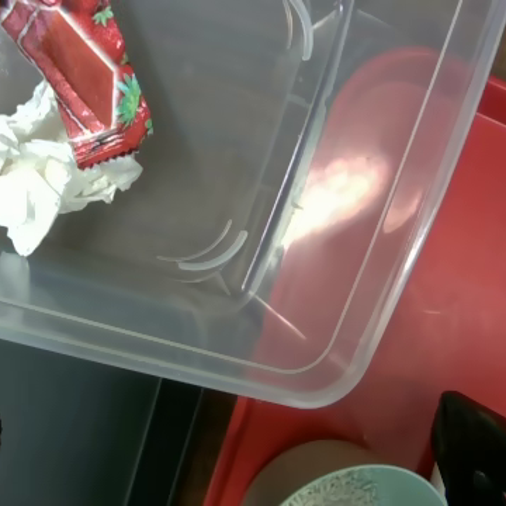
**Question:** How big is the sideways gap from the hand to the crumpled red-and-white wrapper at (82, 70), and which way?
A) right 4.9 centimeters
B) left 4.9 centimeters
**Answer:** B) left 4.9 centimeters

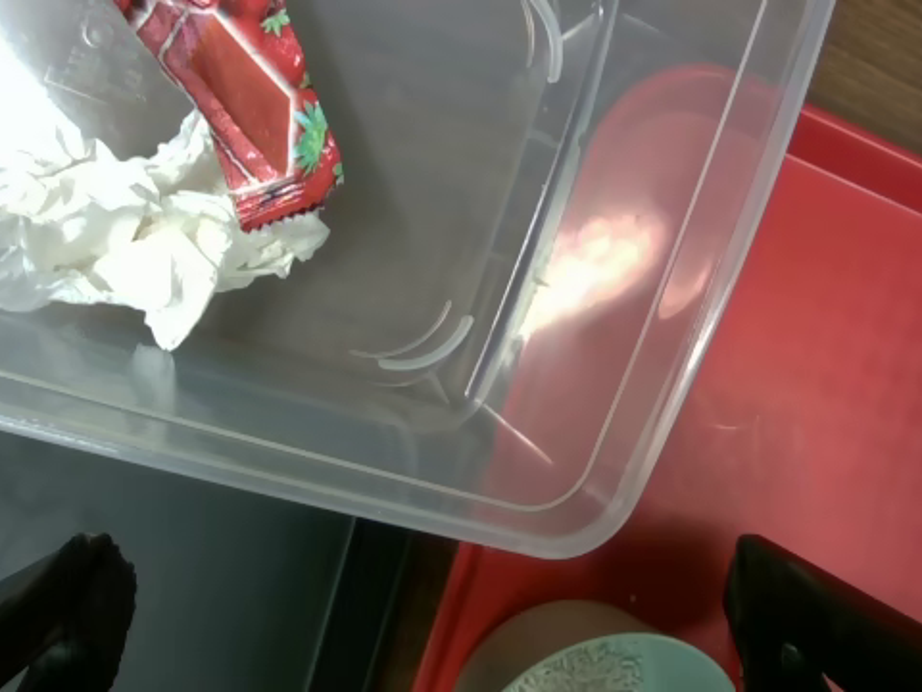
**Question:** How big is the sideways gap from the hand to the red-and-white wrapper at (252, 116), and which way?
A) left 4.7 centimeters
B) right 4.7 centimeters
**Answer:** A) left 4.7 centimeters

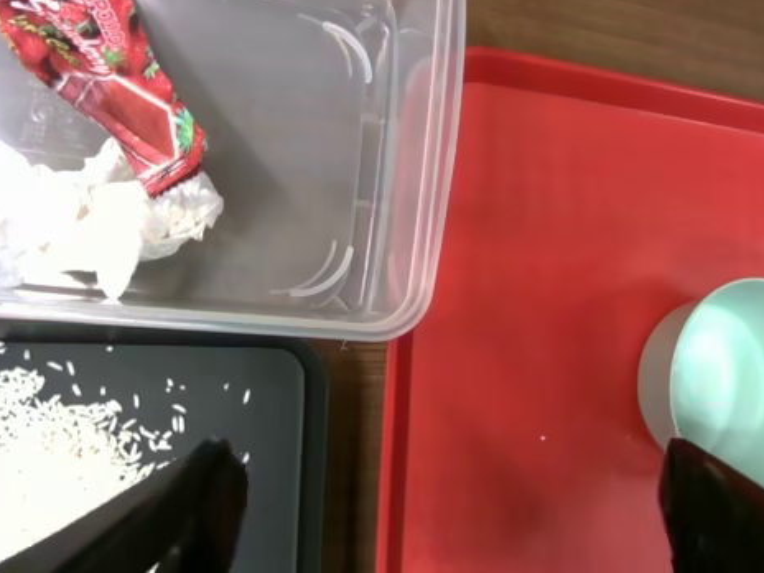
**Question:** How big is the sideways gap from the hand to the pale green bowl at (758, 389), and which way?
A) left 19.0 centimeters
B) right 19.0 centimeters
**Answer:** B) right 19.0 centimeters

